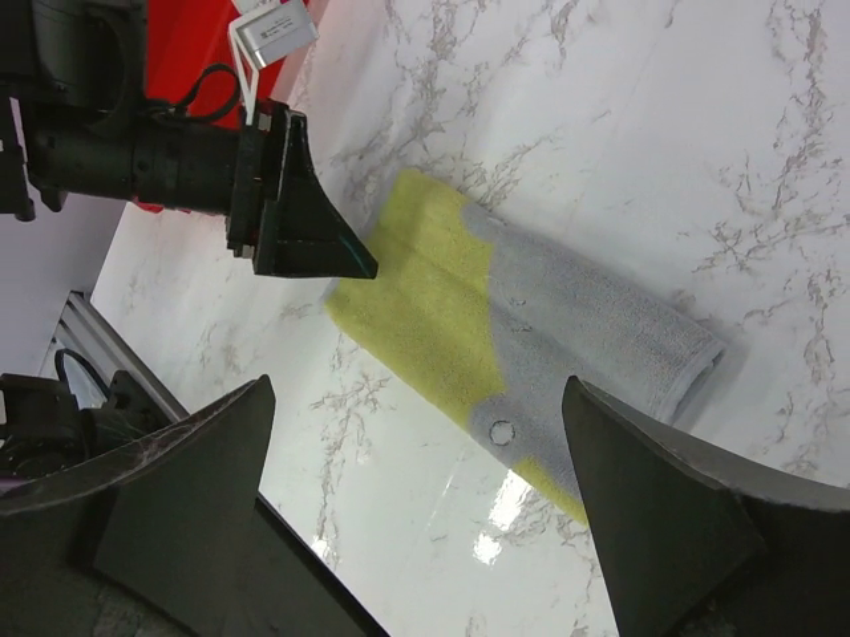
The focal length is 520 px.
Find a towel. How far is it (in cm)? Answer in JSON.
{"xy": [480, 311], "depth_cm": 33.9}
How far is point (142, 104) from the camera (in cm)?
29.0
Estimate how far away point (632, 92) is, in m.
0.32
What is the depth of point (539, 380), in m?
0.31
